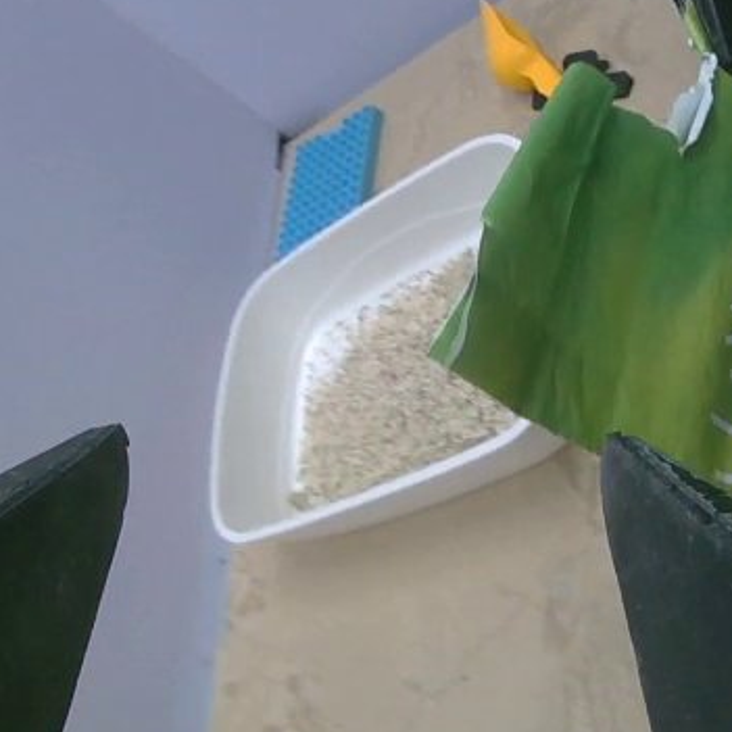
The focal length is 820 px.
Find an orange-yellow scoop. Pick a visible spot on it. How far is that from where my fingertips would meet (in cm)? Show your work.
Where the fingertips would meet: pixel (364, 460), depth: about 14.8 cm
Orange-yellow scoop: pixel (518, 63), depth: about 71.9 cm
Forward = object depth - fingertip depth = 71.9 - 14.8 = 57.1 cm
Right of the fingertips: about 10.4 cm
Down from the fingertips: about -25.7 cm
Straight-line distance = sqrt(forward^2 + right^2 + down^2) = sqrt(57.1^2 + 10.4^2 + (-25.7)^2) = 63.5 cm
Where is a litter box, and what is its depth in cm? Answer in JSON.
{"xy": [418, 224], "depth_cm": 72.6}
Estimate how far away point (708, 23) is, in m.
0.34
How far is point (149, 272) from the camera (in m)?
0.86
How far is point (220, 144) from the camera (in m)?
1.01
